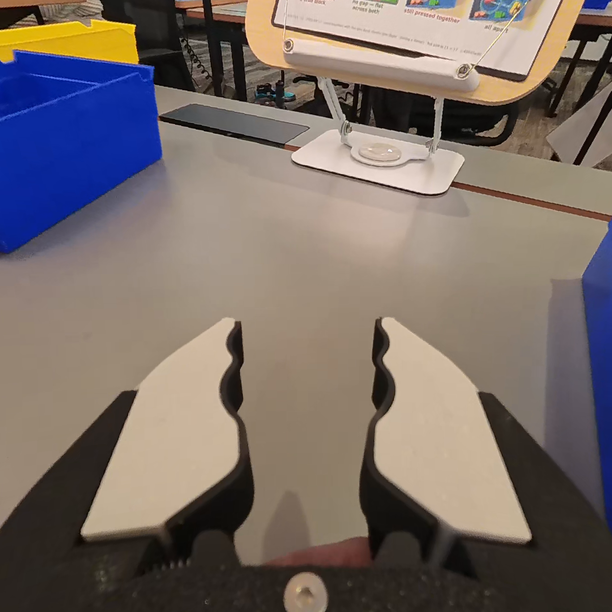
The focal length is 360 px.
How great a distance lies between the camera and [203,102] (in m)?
0.760

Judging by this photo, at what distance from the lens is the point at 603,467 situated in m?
0.198

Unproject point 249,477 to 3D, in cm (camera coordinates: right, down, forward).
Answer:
(-1.2, 3.6, 7.1)

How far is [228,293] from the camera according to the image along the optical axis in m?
0.321

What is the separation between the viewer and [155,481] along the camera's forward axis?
6.5cm

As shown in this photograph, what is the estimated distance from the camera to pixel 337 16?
16.85 inches

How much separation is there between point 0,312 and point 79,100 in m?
0.227

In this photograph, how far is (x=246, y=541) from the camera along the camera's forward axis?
0.170 m

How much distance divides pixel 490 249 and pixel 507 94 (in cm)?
14.6

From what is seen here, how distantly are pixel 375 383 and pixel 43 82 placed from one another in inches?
25.64

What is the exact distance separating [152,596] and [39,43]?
78.8 cm

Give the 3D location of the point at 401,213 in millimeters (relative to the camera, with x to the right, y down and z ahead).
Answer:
(114, -104, 440)

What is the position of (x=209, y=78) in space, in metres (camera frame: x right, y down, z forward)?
(-0.800, -1.854, 3.286)

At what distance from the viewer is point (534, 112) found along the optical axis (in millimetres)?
3517

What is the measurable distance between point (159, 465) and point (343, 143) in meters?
0.603

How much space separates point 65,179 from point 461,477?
457 millimetres

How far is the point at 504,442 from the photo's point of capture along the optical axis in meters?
0.074

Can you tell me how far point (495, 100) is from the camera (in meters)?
0.382
